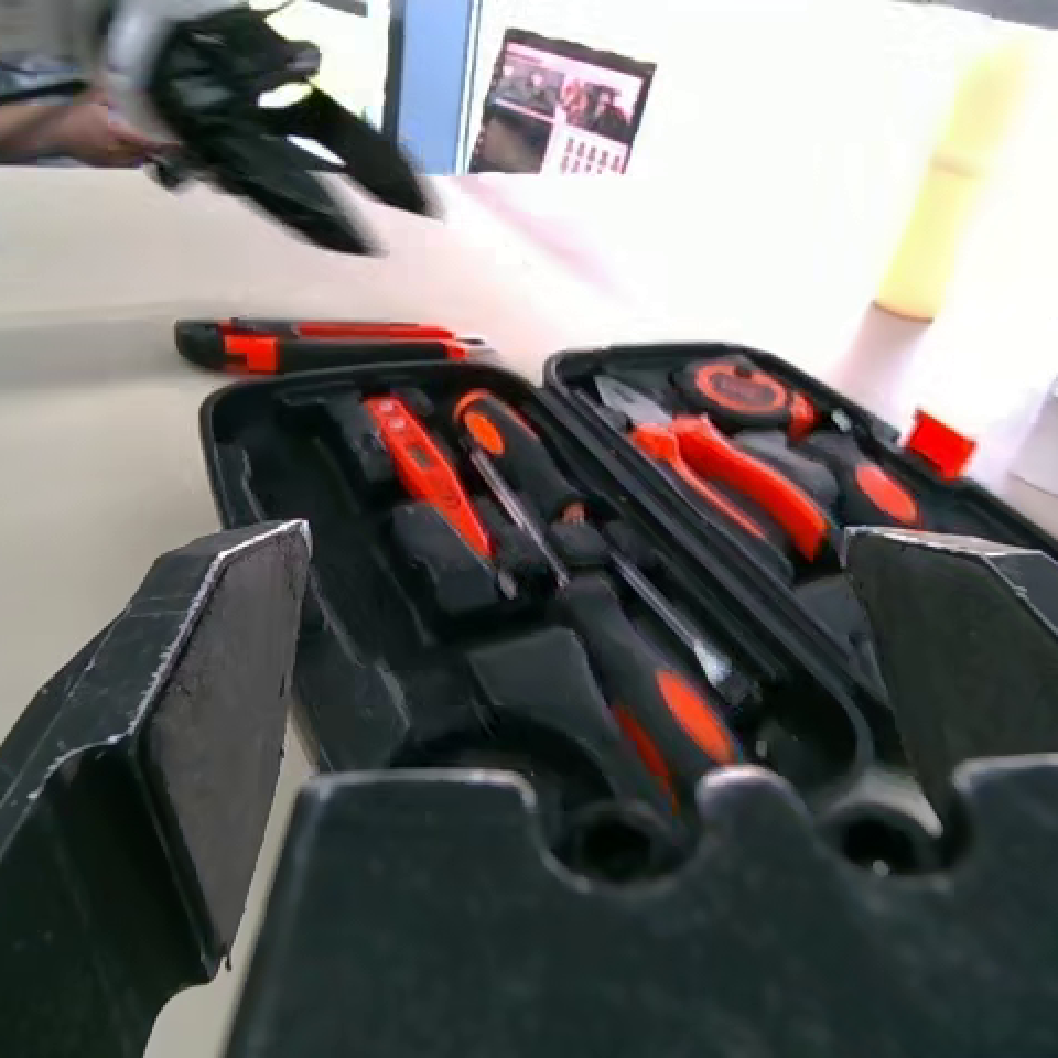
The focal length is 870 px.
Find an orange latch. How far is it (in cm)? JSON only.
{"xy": [940, 441], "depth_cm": 38.8}
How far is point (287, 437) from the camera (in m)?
0.343
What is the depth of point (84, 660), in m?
0.065
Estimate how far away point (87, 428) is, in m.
0.375
